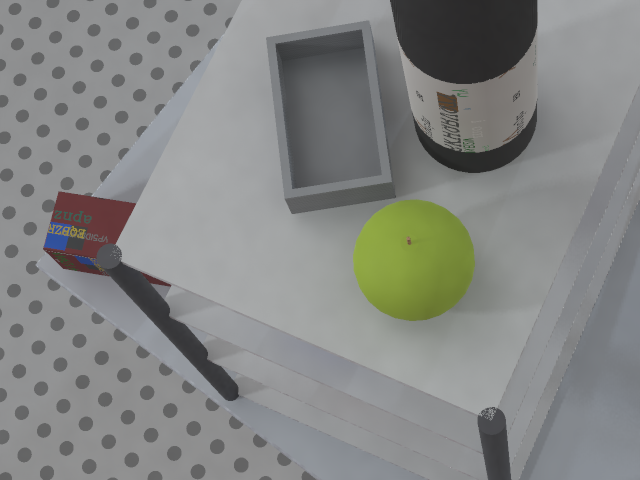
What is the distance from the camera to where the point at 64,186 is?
2.513 meters

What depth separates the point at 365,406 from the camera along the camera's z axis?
4.357ft

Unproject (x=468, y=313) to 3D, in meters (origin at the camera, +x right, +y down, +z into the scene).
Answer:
(0.102, 0.051, 1.031)

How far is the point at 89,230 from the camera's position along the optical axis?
1.511 m

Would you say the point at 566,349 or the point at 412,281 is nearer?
the point at 412,281

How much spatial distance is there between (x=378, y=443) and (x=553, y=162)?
0.495m

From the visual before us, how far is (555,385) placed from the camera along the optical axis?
57.58 inches

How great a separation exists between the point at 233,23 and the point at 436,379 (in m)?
0.313

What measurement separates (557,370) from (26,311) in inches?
47.89

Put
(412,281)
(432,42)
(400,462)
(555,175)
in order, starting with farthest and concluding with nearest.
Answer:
1. (400,462)
2. (555,175)
3. (412,281)
4. (432,42)

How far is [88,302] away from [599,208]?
59.7cm

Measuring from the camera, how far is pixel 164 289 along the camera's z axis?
1.556 metres

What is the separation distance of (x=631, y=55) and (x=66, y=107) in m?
1.625

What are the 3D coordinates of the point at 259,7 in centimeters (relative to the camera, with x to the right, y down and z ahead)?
(-4.5, -17.4, 112.6)

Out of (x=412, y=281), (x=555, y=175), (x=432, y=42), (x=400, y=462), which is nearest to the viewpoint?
(x=432, y=42)

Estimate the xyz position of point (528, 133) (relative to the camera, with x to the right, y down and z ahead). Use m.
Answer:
(0.145, -0.074, 1.045)

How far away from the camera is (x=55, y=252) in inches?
59.67

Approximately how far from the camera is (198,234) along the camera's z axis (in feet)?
3.531

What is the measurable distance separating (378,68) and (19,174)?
60.46 inches

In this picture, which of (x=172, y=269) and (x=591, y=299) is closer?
(x=172, y=269)

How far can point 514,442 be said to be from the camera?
4.266ft

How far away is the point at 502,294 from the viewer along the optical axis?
40.64 inches
